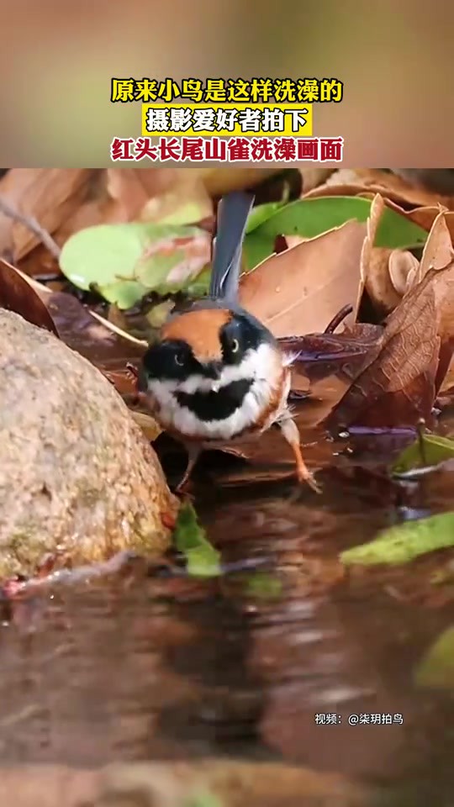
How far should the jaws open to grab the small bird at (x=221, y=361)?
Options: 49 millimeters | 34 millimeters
34 millimeters
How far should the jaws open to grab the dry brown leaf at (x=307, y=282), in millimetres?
24 millimeters.
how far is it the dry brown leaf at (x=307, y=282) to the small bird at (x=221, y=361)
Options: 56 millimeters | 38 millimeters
56 millimeters
